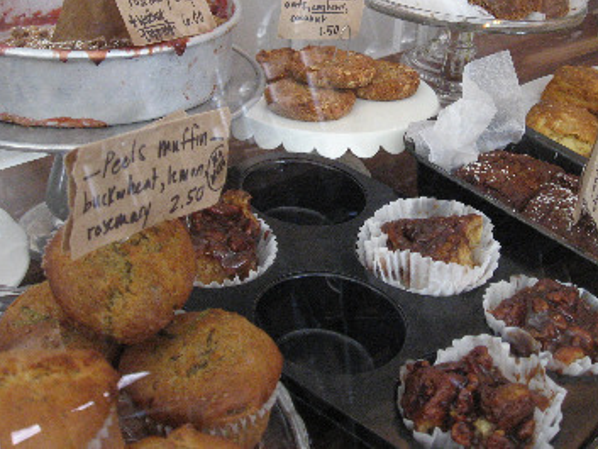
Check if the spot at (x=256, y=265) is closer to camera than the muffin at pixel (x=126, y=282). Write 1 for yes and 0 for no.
0

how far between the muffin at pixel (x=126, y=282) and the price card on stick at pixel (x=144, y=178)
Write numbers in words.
fifty-seven millimetres

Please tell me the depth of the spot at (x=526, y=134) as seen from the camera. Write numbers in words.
one thousand forty-five millimetres

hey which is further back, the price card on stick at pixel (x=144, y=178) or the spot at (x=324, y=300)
the spot at (x=324, y=300)

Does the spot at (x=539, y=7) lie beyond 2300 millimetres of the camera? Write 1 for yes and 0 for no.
0

